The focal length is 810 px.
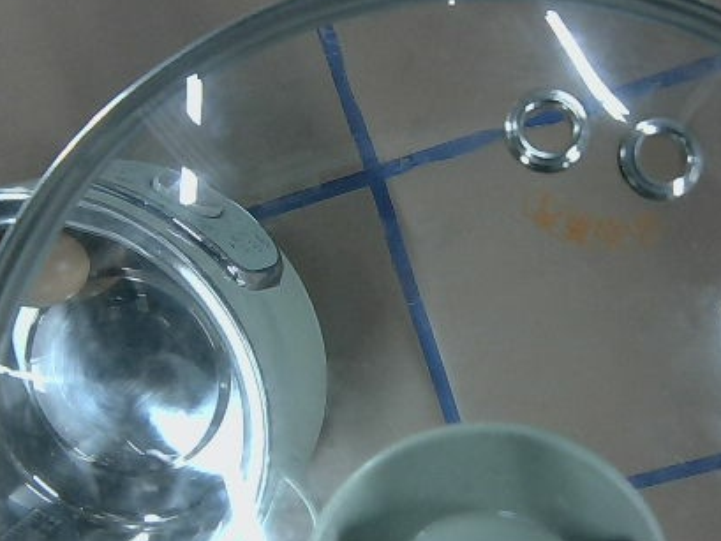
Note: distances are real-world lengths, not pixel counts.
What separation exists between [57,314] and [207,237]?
155 mm

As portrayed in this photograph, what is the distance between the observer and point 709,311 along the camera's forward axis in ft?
1.571

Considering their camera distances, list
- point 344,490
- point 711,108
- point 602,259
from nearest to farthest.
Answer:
point 344,490 → point 711,108 → point 602,259

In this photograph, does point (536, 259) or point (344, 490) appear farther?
point (536, 259)

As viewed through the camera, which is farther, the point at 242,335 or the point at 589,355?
the point at 589,355

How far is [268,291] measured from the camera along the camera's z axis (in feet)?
1.440

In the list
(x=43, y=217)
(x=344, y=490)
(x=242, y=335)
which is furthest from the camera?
(x=242, y=335)

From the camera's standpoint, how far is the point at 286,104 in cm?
50.8

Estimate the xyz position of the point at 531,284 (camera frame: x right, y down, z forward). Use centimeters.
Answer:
(10.6, 0.9, 49.7)

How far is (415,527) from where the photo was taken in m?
0.154

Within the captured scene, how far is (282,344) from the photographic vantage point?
0.440 m

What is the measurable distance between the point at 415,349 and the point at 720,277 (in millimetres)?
192

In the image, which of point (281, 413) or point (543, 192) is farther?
point (543, 192)

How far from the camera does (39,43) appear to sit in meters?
0.532

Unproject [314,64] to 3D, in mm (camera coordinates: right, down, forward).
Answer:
(-27, -125, 502)

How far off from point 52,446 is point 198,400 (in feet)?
0.298

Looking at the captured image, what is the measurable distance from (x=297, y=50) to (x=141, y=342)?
0.688 feet

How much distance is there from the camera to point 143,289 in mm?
537

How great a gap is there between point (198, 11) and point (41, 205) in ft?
1.103

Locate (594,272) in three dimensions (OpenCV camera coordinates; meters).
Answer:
(0.143, 0.001, 0.489)

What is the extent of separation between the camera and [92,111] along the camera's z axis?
53.4 cm

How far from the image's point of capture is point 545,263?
494 mm

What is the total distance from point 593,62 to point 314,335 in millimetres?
223
